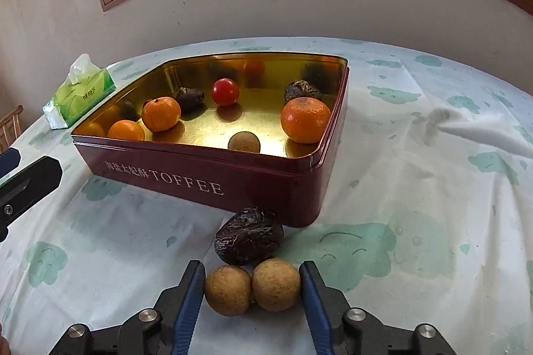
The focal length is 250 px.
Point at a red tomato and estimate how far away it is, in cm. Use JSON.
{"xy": [224, 90], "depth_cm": 24.3}
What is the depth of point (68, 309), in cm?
12.7
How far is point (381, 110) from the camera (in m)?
0.221
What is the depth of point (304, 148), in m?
0.193
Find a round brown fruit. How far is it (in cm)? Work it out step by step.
Position in the image: (227, 289)
Endpoints: (204, 291), (251, 291)
Apparent size = 251 - 204 = 47 px
Physical size ≈ 2.1 cm
Distance = focal length · physical size / apparent size = 250 · 2.1 / 47 = 11.2 cm
